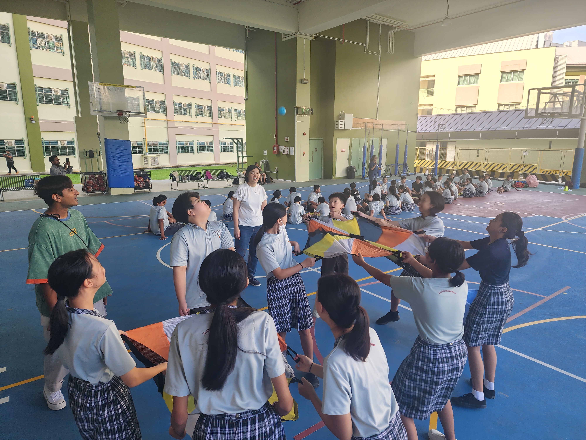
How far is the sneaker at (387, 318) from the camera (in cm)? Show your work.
Edges: (375, 321), (398, 315)
Physical span parallel to the image plane ~ 26.7 cm
Span in pixels = sqrt((398 - 375)**2 + (321 - 315)**2) = 24 px
Focal length ~ 390 px
Distance from the camera = focal length * physical span / span in pixels = 390 * 26.7 / 24 = 433.9 cm
